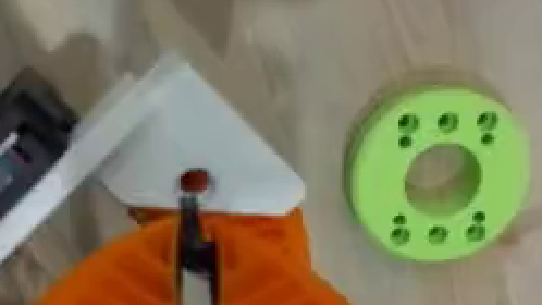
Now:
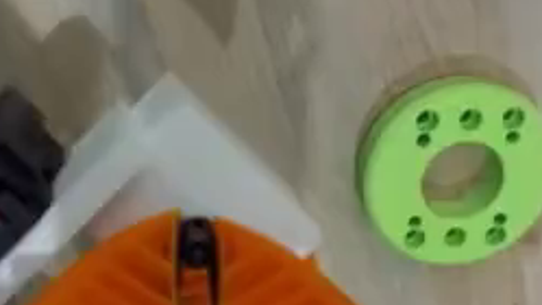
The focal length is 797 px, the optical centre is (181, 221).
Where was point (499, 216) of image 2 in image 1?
[478, 215]
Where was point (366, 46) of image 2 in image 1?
[350, 57]
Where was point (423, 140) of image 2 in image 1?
[404, 142]
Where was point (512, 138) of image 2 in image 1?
[487, 140]
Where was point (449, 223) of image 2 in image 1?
[432, 221]
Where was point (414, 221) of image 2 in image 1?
[399, 219]
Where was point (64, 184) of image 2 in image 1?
[78, 135]
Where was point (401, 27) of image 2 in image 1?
[382, 39]
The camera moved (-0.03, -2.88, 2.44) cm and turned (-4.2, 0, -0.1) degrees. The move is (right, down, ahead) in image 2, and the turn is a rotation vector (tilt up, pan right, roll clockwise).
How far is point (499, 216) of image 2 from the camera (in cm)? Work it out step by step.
Match in image 1: (478, 215)
Lens distortion: small
With the camera's turn undone = (478, 215) rotated by (4.2, 0, 0.1) degrees = (479, 157)
Disparity in y = 157 - 216 = -59 px
Pixels from centre = 157 - 221 = -64 px
Depth = (focal length * move down - pixels from centre * move ahead) / disparity = (797 * (-2.88) - (-64) * 2.44) / (-59) = (-2295.36 - (-156.16)) / (-59) = -2139.2 / (-59) = 36.3 cm
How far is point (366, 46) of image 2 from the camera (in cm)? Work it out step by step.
Match in image 1: (350, 57)
Lens distortion: small
With the camera's turn undone = (350, 57) rotated by (4.2, 0, 0.1) degrees = (353, -5)
Disparity in y = -5 - 46 = -51 px
Pixels from centre = -5 - 221 = -226 px
Depth = (focal length * move down - pixels from centre * move ahead) / disparity = (797 * (-2.88) - (-226) * 2.44) / (-51) = (-2295.36 - (-551.44)) / (-51) = -1743.92 / (-51) = 34.2 cm
